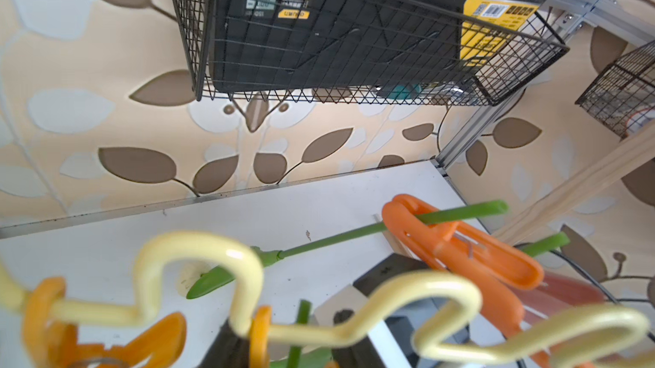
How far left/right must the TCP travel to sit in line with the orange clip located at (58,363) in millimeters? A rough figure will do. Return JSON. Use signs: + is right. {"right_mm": -68}
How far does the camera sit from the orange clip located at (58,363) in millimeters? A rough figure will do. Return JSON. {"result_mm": 83}
